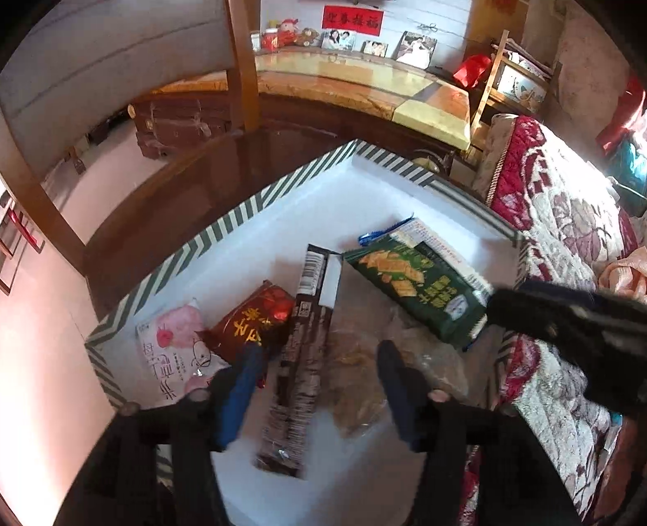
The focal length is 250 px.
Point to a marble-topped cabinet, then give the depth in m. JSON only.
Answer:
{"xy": [362, 80], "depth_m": 0.572}

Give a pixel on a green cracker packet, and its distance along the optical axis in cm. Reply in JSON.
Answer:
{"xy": [416, 285], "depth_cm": 14.6}

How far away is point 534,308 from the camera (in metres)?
0.07

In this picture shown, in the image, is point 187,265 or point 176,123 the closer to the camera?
point 187,265

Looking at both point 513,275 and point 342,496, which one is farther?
point 513,275

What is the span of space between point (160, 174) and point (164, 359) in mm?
262

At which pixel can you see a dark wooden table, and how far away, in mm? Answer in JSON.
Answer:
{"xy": [177, 195], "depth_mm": 251}

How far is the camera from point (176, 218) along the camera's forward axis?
0.23 m

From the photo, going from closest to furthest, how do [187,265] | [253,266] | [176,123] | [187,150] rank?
[187,265] → [253,266] → [176,123] → [187,150]

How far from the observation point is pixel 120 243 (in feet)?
0.67

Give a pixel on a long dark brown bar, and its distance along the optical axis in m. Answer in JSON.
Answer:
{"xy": [304, 347], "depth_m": 0.133}

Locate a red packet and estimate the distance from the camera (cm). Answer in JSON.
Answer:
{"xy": [255, 319], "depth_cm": 14.0}

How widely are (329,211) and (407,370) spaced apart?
17.7 centimetres

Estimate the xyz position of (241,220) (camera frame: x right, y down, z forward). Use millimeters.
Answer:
(-65, -35, 194)

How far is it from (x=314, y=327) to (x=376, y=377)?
0.04 meters

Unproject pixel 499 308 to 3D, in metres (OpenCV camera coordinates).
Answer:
(0.079, 0.019, 0.092)

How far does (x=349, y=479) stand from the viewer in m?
0.11

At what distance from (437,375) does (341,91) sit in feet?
1.85

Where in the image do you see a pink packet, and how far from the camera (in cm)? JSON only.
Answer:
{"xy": [172, 347], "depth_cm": 13.1}

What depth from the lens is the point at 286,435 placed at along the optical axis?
0.11 metres

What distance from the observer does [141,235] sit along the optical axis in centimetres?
21.3

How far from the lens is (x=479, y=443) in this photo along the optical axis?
0.174ft

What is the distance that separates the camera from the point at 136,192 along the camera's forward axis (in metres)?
0.25
